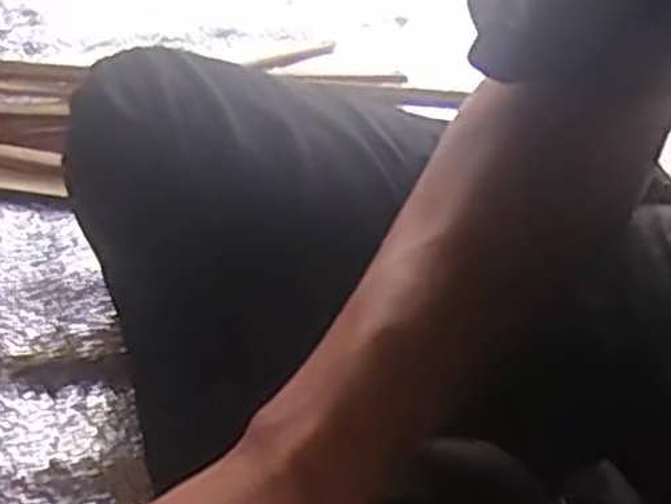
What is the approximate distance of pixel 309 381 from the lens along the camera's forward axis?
361mm

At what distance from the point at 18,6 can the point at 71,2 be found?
5.5 centimetres

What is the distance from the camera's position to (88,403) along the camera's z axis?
1.837 ft

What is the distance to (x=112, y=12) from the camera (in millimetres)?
889

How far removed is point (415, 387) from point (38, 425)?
27.7 centimetres

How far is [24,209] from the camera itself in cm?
67.1

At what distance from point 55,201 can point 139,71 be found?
143 mm

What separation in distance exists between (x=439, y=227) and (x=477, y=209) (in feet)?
0.056

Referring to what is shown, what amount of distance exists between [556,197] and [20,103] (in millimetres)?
518

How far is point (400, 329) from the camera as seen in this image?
36.5 cm

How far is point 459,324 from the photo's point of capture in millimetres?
383

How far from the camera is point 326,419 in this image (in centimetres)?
34.0

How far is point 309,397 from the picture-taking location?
1.158 feet

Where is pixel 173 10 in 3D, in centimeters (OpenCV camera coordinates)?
(-16.4, -24.7, 91.9)

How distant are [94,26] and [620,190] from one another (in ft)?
2.005

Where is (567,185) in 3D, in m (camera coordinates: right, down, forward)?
(0.091, -0.028, 0.393)

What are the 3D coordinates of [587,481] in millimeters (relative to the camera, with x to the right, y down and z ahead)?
(94, 87, 389)

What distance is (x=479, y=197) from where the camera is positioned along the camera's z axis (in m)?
0.391
